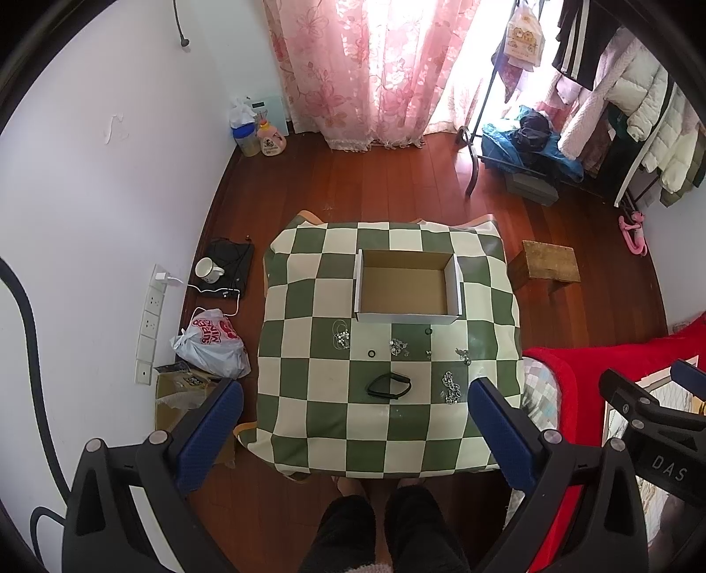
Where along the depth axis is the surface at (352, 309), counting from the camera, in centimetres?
52 cm.
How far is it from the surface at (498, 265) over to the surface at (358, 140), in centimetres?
108 cm.
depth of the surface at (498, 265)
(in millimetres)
567 mm.
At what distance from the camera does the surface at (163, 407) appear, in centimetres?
75 cm.
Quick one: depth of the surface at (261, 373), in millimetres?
545 mm.
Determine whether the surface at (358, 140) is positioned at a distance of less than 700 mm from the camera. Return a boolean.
False
